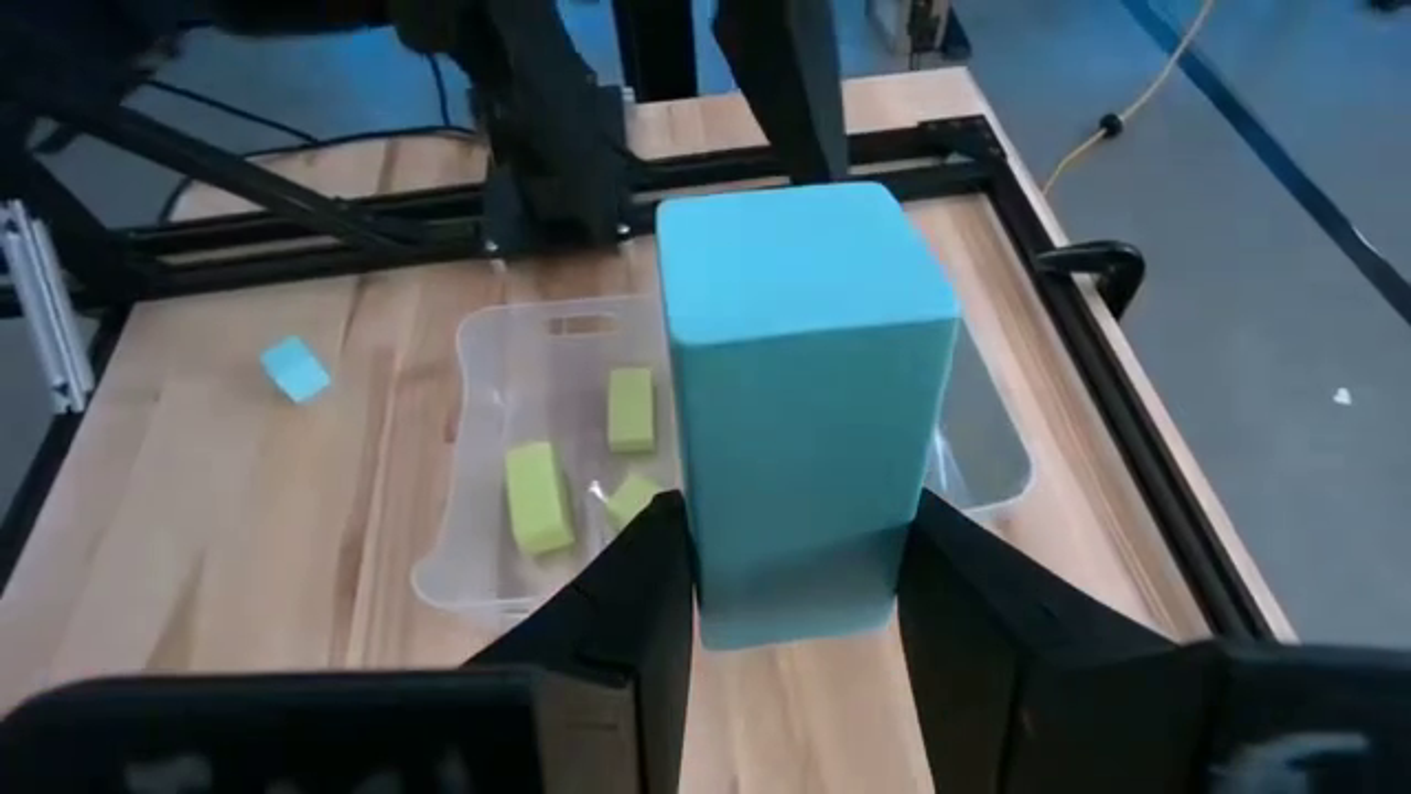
Input: Is the breadth of the cyan block at column 810, row 305 smaller than 5.4 cm?
Output: yes
Input: Compute the real length of the cyan block at column 810, row 305. (in centimeters) Roughly is fine. Digits only.
Output: 6
Input: checking depth order, the green block at column 541, row 528 or the cyan block at column 810, row 305 nearer the camera?
Output: cyan block
